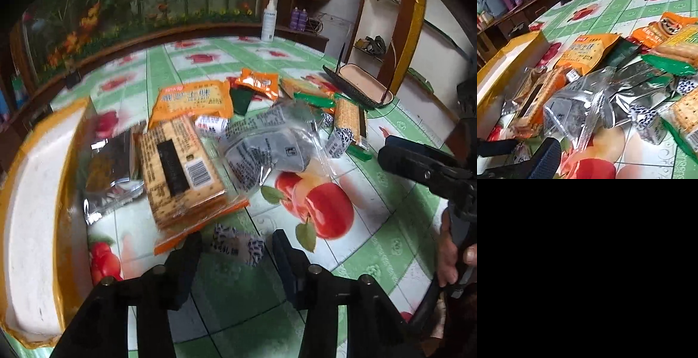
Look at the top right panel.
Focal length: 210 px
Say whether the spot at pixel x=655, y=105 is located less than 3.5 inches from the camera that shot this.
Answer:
no
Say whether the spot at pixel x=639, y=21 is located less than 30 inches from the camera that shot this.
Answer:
yes
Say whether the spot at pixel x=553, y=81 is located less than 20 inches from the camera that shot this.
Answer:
yes
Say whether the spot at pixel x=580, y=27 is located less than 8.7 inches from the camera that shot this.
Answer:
no
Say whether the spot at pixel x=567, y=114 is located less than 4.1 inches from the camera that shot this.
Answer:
no
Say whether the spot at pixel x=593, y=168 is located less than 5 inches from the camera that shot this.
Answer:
no
